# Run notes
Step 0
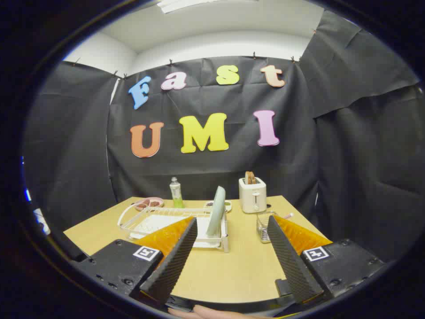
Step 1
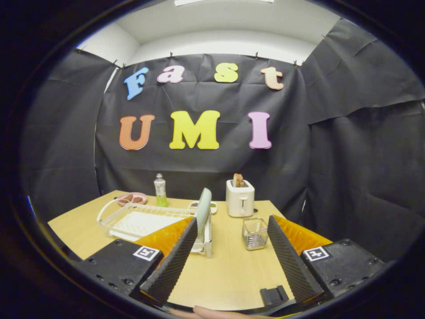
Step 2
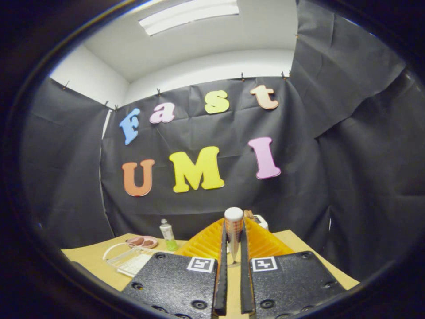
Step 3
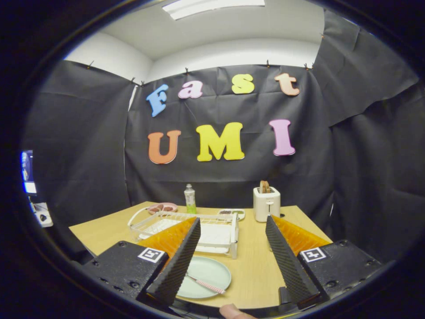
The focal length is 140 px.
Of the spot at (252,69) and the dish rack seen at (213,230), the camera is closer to the dish rack seen at (213,230).
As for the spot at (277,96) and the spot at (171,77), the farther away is the spot at (171,77).
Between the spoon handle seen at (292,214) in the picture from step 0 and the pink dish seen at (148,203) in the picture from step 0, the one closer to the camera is the spoon handle.
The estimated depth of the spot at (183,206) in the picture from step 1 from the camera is 769 millimetres.
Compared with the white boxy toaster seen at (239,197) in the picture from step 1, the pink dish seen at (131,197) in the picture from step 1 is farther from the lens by 171 millimetres.
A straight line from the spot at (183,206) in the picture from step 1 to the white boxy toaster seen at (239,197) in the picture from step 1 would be 345 millimetres long.
